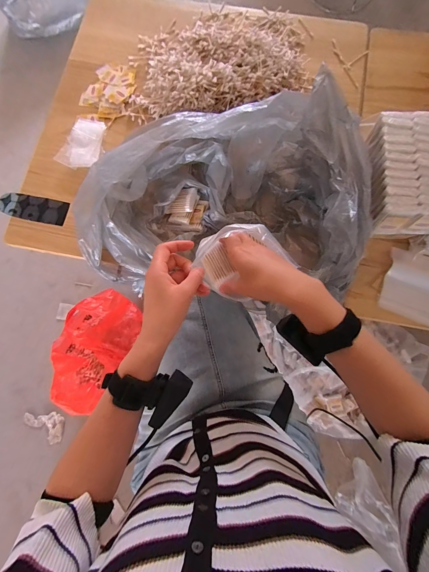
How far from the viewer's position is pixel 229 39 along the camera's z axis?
584 mm

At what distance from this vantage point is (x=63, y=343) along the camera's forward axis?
0.853 meters

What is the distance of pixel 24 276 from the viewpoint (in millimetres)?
1106

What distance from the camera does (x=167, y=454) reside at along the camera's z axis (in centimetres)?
40.7

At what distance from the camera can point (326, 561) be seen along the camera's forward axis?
19.0 centimetres

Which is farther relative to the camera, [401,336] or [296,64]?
[401,336]

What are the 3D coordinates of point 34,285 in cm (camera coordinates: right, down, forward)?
(-74.8, -0.1, 109.5)

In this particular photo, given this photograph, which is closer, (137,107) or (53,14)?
(137,107)

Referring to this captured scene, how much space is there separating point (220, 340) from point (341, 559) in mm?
367

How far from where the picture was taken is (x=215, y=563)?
0.204 meters

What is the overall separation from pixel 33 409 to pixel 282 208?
1.146m

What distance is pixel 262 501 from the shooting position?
258 millimetres

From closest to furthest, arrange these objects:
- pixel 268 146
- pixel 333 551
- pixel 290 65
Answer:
pixel 333 551
pixel 268 146
pixel 290 65

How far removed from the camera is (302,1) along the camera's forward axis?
4.024 feet

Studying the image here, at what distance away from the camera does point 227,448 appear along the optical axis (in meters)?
0.372

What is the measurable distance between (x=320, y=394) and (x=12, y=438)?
118.5 centimetres

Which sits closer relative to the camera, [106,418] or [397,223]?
[106,418]

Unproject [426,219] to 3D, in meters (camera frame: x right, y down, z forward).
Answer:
(0.360, -0.113, 0.447)

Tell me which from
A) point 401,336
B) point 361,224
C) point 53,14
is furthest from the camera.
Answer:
point 53,14

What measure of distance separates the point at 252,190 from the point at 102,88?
0.464 metres

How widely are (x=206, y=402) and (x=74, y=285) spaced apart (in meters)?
0.851

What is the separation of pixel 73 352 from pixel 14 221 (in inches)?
19.56

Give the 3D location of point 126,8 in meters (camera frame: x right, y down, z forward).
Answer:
(-0.231, -0.725, 0.689)
